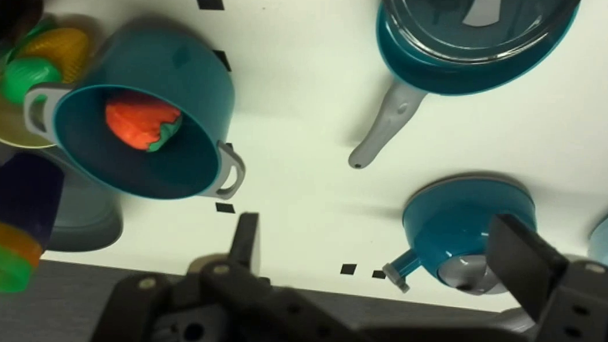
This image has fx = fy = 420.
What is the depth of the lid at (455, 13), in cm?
24.3
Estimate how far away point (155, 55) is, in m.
0.28
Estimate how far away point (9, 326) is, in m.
0.94
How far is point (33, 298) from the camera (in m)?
0.97
